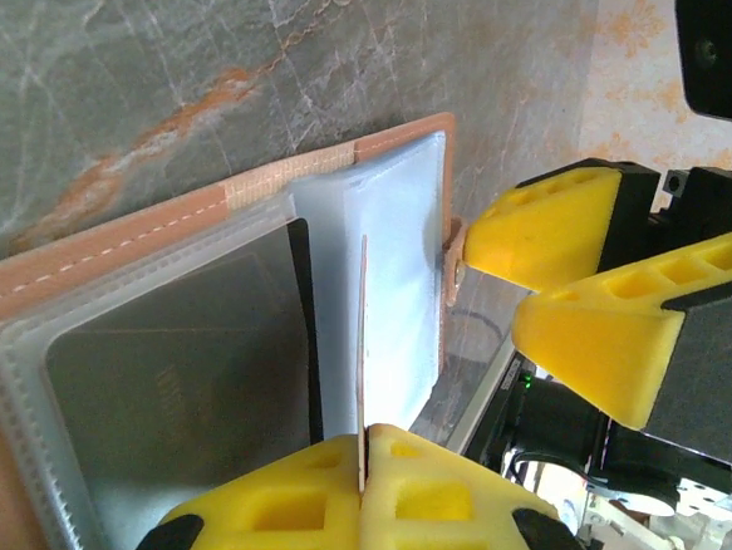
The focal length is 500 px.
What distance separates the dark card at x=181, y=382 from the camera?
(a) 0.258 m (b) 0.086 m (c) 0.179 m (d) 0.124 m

(b)

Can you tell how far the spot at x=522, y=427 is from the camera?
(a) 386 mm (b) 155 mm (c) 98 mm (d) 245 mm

(a)

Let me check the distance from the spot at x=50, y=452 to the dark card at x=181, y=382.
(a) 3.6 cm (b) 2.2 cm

(b)

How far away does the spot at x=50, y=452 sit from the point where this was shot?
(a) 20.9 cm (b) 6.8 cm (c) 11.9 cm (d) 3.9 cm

(b)

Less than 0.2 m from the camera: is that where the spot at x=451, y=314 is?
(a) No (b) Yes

(a)

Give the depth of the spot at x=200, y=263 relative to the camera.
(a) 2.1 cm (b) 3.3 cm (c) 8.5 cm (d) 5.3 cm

(c)

